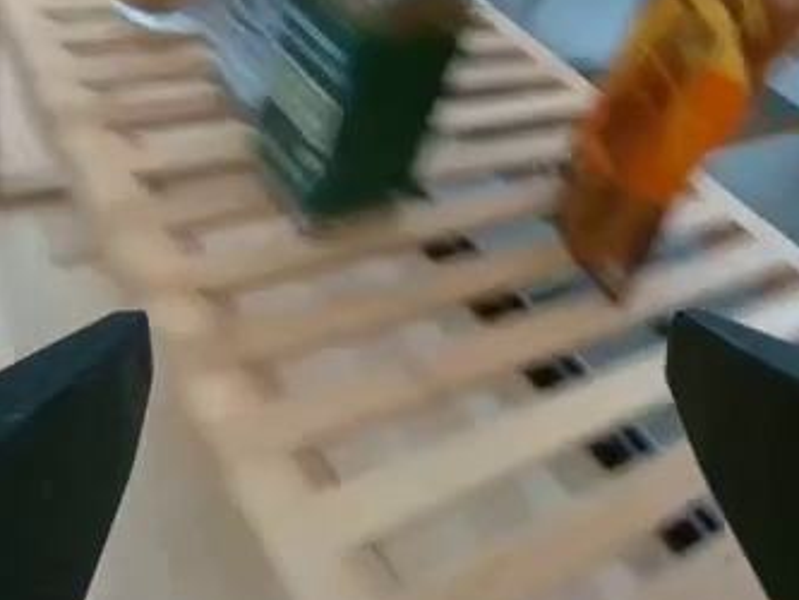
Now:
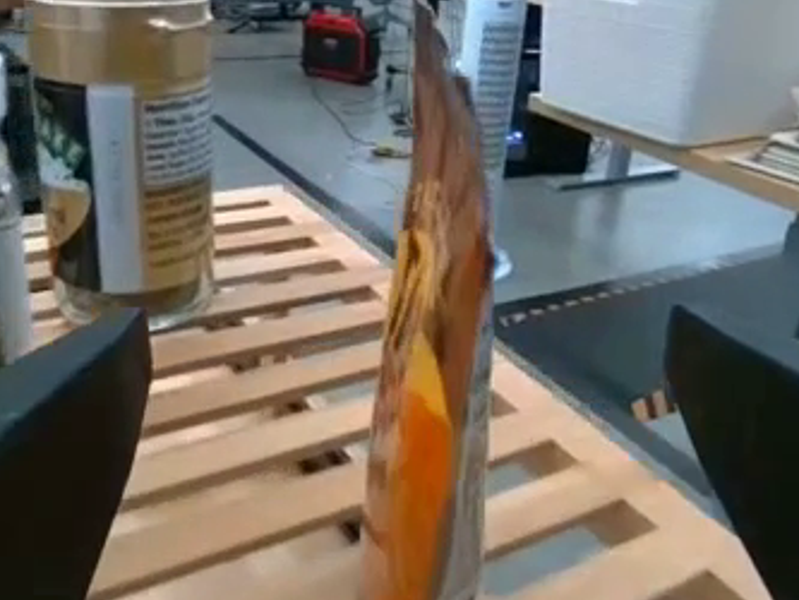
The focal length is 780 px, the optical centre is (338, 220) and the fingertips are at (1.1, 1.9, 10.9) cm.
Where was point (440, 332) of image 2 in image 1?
[756, 52]
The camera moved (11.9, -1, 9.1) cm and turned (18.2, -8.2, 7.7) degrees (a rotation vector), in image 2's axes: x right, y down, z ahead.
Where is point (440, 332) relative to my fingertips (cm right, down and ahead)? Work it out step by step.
Same point in image 1: (756, 52)
Lens distortion: small
With the camera's turn undone = (756, 52) rotated by (-18.2, 8.2, -7.7) degrees = (885, 233)
Disparity in x = 885 - 440 = 445 px
Pixels from centre = 885 - 338 = 547 px
Depth = (focal length · move right - pixels from centre · move ahead) / disparity = (780 · 11.9 - 547 · 9.1) / 445 = (9282 - 4977.7) / 445 = 4304.3 / 445 = 9.7 cm
Right of the camera = (x - centre x) · depth / focal length = (440 - 338) · 9.7 / 780 = 1.3 cm
Down from the camera = (y - centre y) · depth / focal length = (332 - 220) · 9.7 / 780 = 1.4 cm
Offset = (right, down, depth) - fingertips = (1.3, 1.4, 9.7) - (1.1, 1.9, 10.9) = (0.2, -0.5, -1.2) cm
Would closing now pinch that exact spot? yes
